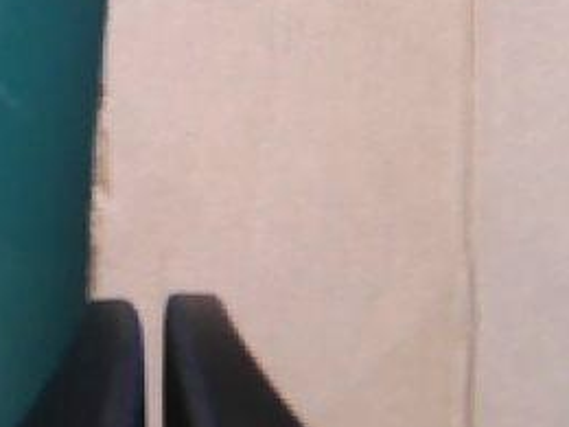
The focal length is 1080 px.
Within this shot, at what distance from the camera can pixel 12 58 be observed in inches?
11.51

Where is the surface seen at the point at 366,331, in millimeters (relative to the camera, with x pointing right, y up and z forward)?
(20, -30, 287)

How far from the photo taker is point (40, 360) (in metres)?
0.28

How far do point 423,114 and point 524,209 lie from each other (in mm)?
35

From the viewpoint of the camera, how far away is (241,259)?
28.7 centimetres

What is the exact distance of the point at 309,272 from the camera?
288 millimetres

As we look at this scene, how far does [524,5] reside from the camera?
301 millimetres

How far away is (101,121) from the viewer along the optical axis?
0.946 feet

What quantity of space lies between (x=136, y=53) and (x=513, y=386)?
0.13 metres

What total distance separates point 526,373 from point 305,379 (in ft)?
0.18

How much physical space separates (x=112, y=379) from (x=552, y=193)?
0.21 m

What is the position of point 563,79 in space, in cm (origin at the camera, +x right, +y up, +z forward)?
(7.3, 3.6, 29.9)

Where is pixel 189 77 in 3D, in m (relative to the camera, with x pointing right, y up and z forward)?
(-0.026, 0.037, 0.293)

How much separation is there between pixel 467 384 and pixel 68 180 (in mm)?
114

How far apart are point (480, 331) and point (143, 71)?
11.0cm

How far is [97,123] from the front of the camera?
0.947 ft

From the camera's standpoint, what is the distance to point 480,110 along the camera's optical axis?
296mm

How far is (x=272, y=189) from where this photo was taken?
290 millimetres
